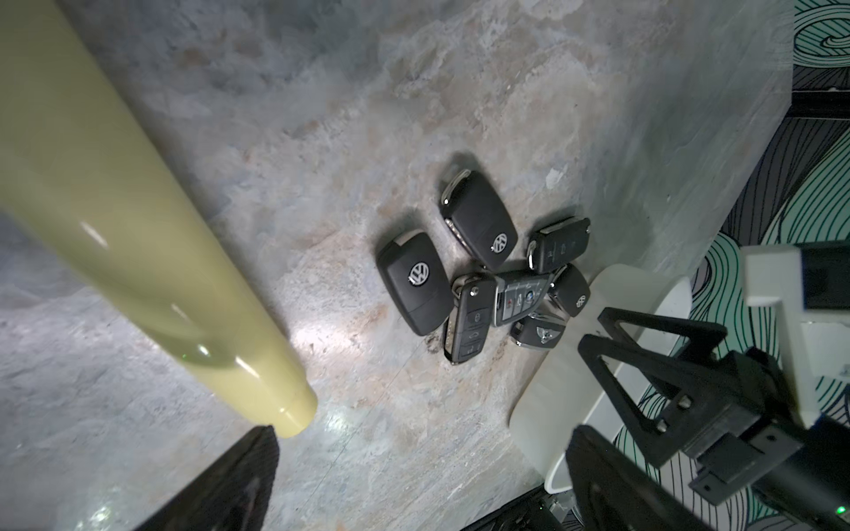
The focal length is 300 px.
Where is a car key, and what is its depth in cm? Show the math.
Pixel: (473, 211)
Endpoints: (455, 237), (502, 203)
Size in the image = sqrt((502 - 455)**2 + (237 - 203)**2) = 58 px
True size ~ 3.5 cm
Distance from the camera = focal length * true size / size in the image = 300 * 3.5 / 58 = 18.1 cm
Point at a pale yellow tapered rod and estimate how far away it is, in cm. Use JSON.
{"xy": [90, 190], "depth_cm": 7.3}
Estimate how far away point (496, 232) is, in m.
0.185
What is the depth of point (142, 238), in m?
0.082
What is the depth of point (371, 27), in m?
0.121
